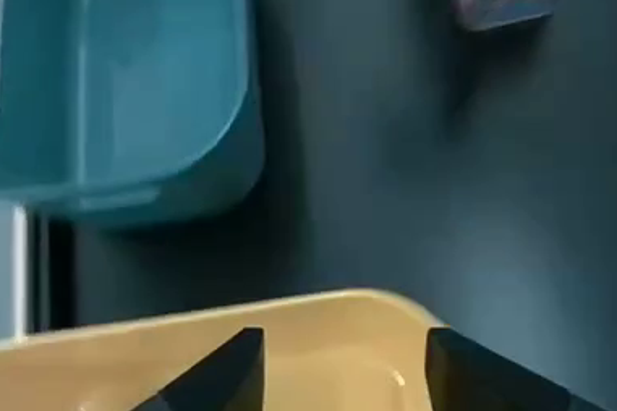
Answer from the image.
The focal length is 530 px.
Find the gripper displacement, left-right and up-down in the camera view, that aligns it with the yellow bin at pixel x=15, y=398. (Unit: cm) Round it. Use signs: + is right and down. (-18, 12)
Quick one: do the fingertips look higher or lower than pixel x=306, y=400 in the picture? higher
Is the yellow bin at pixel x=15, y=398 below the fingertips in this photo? yes
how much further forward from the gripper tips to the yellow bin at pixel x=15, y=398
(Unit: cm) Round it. 16
